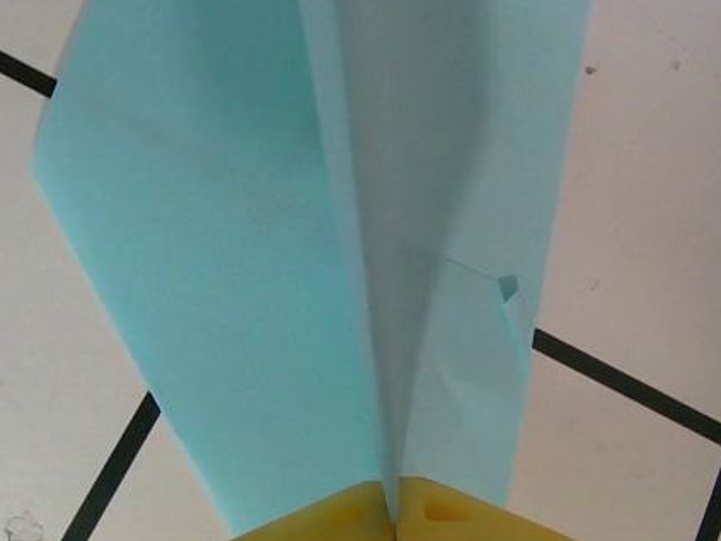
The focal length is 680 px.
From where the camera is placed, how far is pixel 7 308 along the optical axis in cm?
12.0

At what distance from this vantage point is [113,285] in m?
0.123

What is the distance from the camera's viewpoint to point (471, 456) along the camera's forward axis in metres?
0.120

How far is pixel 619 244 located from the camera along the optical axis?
0.430 ft

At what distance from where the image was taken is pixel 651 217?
0.133 meters

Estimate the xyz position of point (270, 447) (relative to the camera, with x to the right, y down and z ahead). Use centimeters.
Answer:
(-1.6, 3.1, 11.9)

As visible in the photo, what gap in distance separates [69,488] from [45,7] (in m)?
0.092

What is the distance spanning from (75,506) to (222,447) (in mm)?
26

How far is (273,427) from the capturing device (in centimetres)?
12.0

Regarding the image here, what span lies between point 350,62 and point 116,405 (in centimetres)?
7.8

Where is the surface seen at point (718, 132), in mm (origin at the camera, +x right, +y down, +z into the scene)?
(75, -29, 138)

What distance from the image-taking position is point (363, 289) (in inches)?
4.91

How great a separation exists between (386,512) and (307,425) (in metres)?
0.043

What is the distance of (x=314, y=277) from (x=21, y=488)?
0.061 metres

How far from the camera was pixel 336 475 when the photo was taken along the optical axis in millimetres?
119

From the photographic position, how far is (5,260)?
0.122 m

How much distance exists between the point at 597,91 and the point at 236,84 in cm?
7.4

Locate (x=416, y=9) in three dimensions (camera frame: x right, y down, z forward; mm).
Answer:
(12, -54, 138)
